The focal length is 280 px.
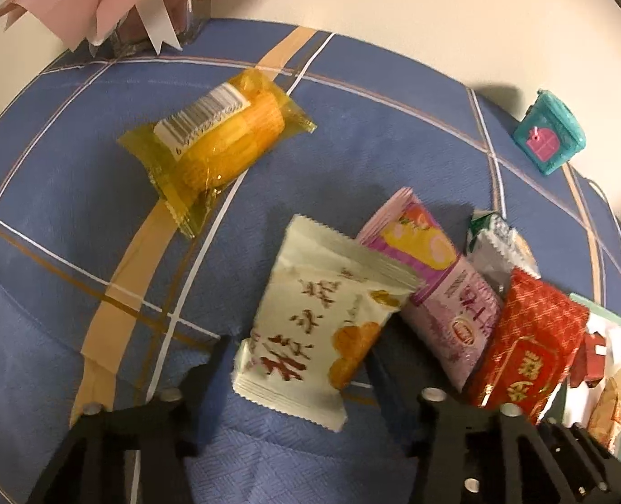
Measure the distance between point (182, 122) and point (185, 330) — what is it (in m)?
0.10

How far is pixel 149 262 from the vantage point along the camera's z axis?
0.13m

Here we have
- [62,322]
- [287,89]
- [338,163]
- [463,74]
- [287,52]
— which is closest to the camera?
[62,322]

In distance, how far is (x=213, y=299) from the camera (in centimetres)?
13.1

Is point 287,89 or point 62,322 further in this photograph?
point 287,89

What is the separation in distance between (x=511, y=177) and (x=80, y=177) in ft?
1.22

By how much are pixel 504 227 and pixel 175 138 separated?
204 mm

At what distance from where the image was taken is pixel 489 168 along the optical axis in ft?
0.70

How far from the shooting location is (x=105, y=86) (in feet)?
0.62

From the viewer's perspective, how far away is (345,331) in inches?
4.34

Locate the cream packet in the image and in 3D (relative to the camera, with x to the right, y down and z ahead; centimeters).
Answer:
(318, 322), at (0.3, 2.9, 11.2)

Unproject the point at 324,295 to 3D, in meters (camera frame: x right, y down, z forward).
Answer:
(0.006, 0.018, 0.115)

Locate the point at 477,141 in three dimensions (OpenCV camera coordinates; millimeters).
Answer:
(168, -114, 228)

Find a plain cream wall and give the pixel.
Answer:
[413,14]

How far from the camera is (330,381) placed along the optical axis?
10.7 cm

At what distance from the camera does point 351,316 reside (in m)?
0.11

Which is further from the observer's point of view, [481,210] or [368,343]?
[481,210]

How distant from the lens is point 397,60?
0.894ft

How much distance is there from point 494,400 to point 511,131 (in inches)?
13.17
